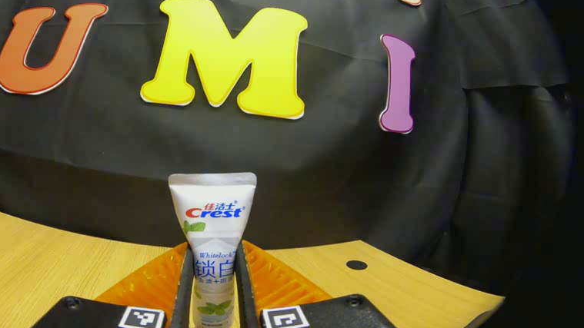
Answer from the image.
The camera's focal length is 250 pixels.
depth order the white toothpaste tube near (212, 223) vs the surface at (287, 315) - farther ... white toothpaste tube near (212, 223)
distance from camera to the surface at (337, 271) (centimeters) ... 44.3
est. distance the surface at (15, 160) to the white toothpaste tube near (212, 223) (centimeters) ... 48.9
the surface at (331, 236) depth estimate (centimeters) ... 57.9
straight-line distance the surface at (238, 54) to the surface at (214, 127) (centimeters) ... 18.2
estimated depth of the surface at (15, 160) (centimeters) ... 24.2
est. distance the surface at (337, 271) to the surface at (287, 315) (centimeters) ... 42.6
